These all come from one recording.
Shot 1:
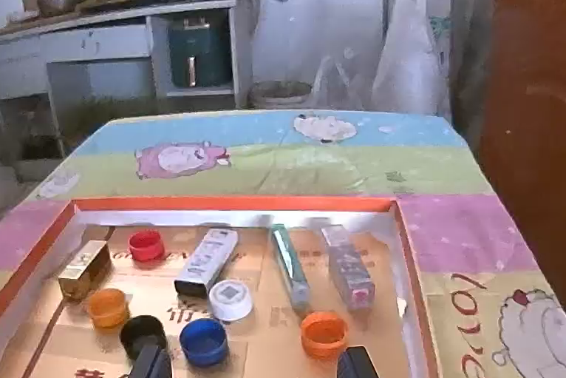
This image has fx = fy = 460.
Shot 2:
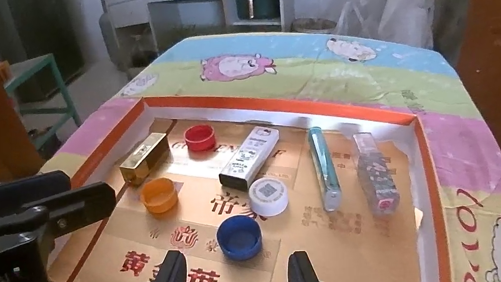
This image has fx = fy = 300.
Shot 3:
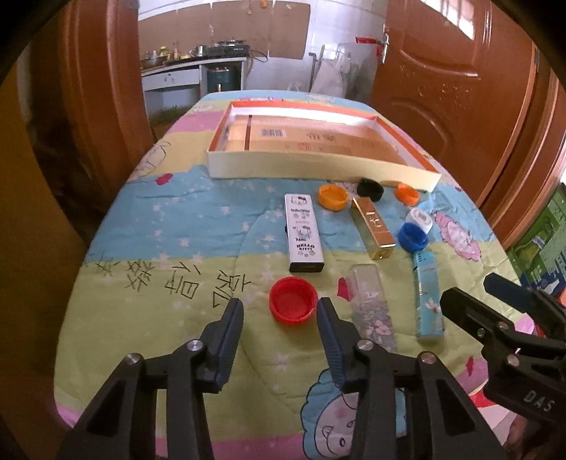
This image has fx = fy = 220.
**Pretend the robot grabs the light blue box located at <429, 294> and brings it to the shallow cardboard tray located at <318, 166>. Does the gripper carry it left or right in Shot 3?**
Left.

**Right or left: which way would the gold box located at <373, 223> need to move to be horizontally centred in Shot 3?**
Left.

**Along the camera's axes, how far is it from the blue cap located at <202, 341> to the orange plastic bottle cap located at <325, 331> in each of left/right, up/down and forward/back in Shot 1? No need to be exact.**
Right: 8 cm, up: 1 cm, forward: 0 cm.

